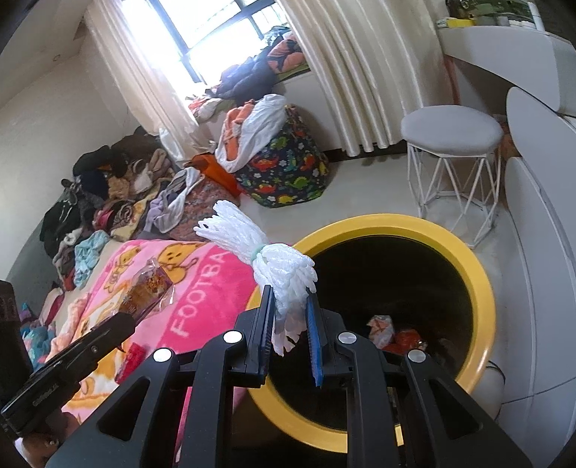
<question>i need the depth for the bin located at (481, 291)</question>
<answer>15.1 cm</answer>
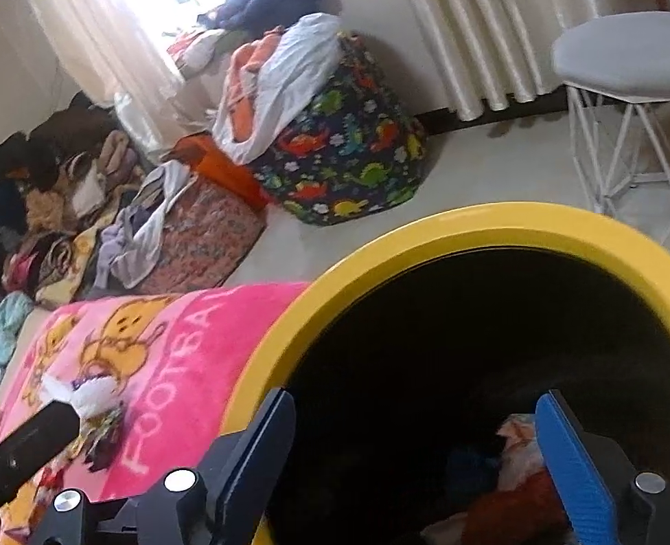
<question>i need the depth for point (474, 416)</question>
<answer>35.7 cm</answer>
